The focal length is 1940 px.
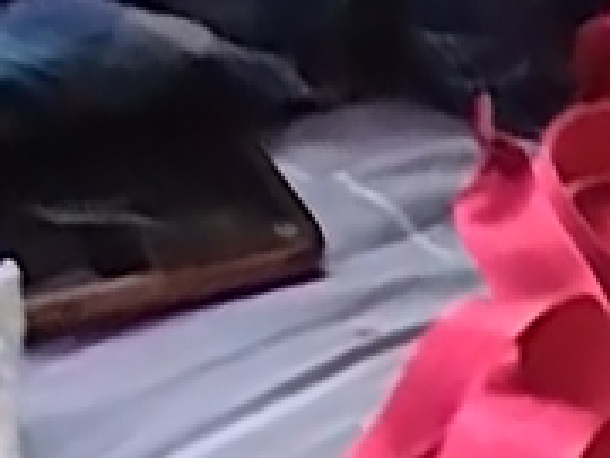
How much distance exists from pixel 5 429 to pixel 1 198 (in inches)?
5.82

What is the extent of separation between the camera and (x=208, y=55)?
513 mm

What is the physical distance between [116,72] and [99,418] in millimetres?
105

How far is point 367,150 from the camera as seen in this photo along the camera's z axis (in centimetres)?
51.7

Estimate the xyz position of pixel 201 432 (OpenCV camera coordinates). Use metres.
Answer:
(-0.022, 0.044, 0.425)

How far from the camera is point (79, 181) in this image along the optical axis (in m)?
0.534

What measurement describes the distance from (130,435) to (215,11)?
131 mm

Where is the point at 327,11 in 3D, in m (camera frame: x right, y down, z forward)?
(0.006, -0.059, 0.528)

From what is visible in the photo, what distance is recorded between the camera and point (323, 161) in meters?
0.508

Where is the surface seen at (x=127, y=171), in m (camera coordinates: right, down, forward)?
(-0.049, -0.016, 0.539)

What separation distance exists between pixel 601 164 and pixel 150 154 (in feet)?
0.622

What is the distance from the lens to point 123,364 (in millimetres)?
452

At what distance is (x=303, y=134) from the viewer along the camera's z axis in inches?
21.29

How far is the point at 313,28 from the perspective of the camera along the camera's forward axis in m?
0.530

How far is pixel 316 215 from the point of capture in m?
0.488

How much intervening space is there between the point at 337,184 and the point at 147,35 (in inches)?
2.46

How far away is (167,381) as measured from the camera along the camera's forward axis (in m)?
0.445
